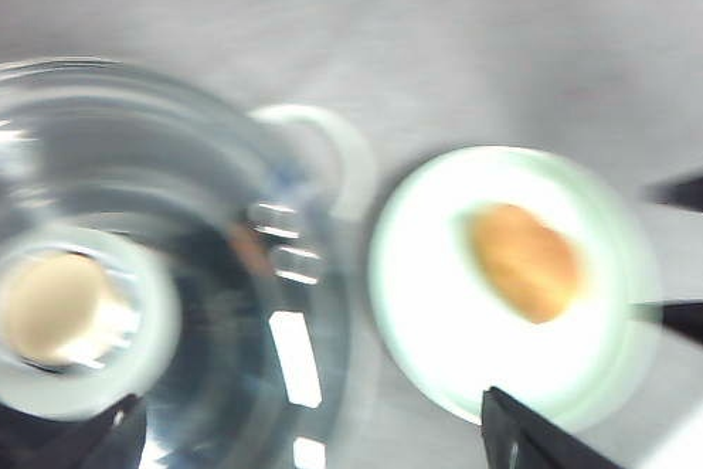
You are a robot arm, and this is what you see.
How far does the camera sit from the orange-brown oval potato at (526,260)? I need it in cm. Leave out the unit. 43.5
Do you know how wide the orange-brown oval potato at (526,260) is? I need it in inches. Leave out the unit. 2.2
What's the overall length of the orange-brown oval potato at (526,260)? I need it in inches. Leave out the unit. 3.4
